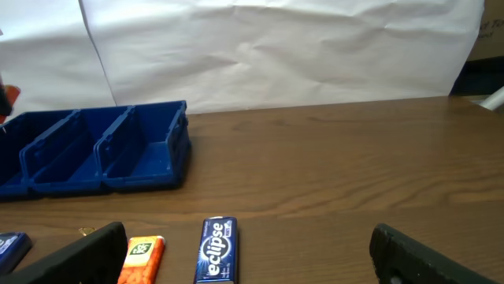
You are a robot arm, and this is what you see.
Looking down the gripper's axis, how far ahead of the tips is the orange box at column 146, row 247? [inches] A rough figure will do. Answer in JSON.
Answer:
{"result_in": 5}
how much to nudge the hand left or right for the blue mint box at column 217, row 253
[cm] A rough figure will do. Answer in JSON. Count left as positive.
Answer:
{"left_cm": 3}
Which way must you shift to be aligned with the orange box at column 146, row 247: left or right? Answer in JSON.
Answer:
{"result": "left"}
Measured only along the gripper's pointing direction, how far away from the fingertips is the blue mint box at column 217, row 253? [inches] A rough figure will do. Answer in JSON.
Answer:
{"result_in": 4}
